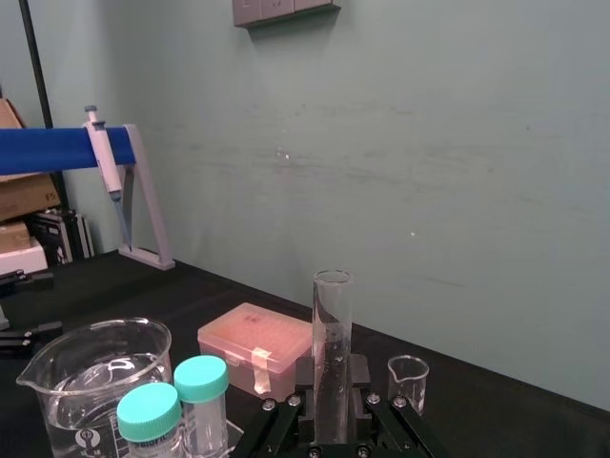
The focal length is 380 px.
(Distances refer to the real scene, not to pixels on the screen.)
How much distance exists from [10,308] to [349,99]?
0.707 meters

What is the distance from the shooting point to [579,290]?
23.83 inches

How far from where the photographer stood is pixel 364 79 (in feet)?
2.415

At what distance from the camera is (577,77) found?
54.3 centimetres

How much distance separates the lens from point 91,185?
5.131 feet

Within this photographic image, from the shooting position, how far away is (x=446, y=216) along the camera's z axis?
70.5cm

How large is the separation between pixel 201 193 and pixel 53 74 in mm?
966

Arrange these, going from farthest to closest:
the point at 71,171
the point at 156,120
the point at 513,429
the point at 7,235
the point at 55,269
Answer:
the point at 71,171, the point at 7,235, the point at 156,120, the point at 55,269, the point at 513,429

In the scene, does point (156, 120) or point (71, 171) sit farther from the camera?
point (71, 171)

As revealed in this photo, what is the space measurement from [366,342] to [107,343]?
1.021 feet

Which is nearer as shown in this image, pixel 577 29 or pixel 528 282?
pixel 577 29

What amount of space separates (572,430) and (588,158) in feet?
1.311

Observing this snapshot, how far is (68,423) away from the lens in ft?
0.805

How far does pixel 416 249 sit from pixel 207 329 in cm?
48.0

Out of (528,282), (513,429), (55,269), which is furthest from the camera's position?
(55,269)

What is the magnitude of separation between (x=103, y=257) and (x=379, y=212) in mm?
598

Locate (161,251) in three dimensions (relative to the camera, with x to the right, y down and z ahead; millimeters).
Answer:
(-290, 32, 738)

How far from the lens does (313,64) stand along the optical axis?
797mm

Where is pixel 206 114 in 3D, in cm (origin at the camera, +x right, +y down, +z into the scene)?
(-28.2, -33.4, 103.2)

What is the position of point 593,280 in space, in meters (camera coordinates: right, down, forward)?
(0.452, 0.071, 0.590)

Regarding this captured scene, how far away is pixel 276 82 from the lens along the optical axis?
2.833ft

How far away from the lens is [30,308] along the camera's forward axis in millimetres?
594
